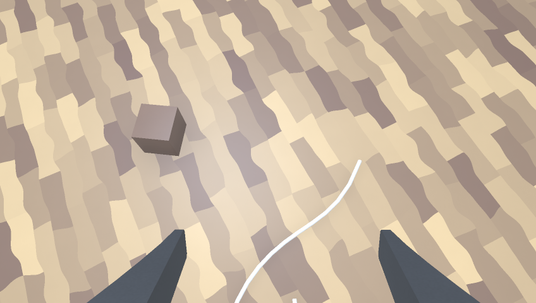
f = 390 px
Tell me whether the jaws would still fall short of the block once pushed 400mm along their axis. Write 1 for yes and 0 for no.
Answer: 0
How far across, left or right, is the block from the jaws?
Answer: 132mm to the left.
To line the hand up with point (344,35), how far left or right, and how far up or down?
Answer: 85mm to the right, 53mm up.
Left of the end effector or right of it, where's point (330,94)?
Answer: Right.
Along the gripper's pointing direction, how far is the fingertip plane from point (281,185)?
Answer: Approximately 273mm.
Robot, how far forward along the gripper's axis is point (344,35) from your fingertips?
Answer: Approximately 418mm.
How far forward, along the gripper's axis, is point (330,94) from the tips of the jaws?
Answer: Approximately 355mm.
